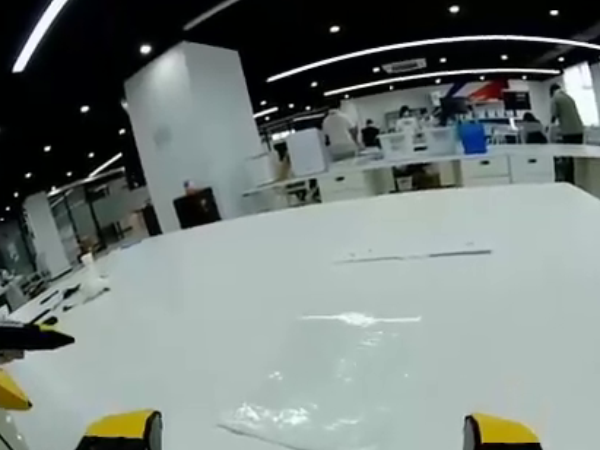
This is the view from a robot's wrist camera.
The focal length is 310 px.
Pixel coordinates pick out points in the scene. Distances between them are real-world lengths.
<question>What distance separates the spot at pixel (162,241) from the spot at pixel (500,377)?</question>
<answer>1.44 m</answer>
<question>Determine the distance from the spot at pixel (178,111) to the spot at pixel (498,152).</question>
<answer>2.73 m</answer>
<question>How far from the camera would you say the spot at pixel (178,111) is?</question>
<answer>2.57 m</answer>
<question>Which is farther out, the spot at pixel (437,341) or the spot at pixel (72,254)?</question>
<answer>the spot at pixel (72,254)</answer>
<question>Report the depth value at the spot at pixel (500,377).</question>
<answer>0.22 m</answer>
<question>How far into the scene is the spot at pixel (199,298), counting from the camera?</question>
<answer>0.59 m</answer>
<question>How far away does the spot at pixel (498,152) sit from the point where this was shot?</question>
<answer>1.99 m</answer>
